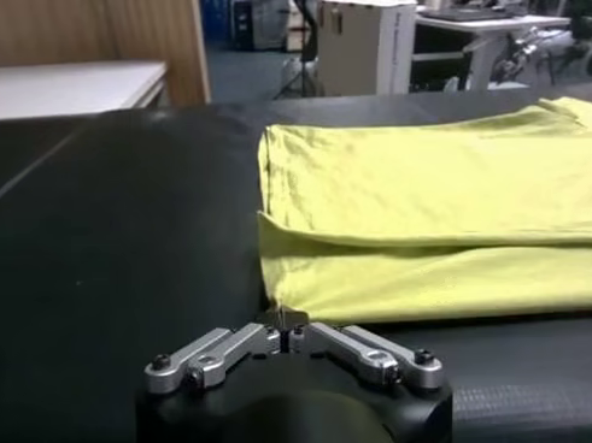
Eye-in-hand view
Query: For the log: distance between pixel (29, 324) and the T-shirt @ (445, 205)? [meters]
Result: ~0.347m
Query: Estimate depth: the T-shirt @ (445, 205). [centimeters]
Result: ~37.6cm
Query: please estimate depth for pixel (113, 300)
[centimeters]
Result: ~26.4cm
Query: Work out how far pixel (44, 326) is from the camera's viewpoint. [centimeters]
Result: ~24.0cm
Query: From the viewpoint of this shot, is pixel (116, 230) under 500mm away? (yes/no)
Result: Yes
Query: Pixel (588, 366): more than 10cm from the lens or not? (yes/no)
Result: Yes
